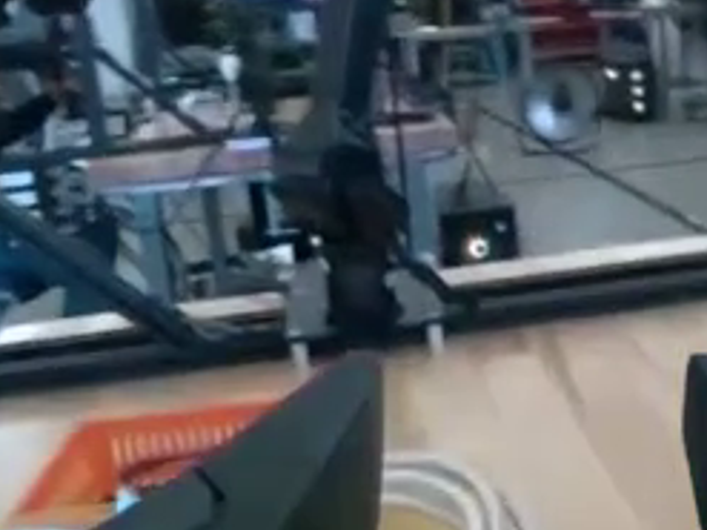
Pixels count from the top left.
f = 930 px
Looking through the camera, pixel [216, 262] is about 2.7 m away.
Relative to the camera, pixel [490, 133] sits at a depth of 4.3 m.
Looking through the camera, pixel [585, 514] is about 0.5 m away.
